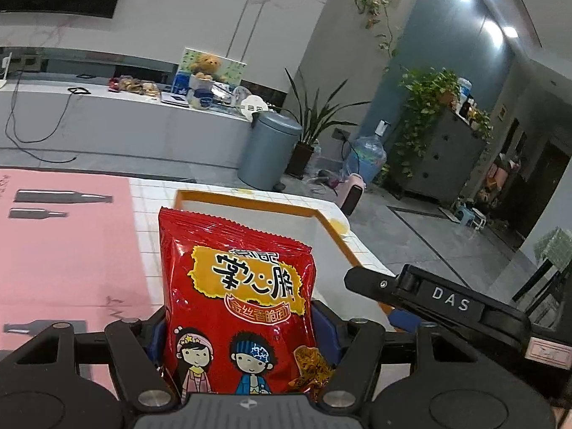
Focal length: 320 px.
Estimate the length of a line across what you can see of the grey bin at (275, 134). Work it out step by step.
True size ≈ 24.1 cm
Opposite edges: (247, 143), (289, 159)
Size in the image = √((289 - 247)² + (159 - 143)²) = 45 px
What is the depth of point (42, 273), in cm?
32.7
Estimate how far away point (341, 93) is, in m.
2.03
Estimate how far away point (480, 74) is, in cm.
239.7
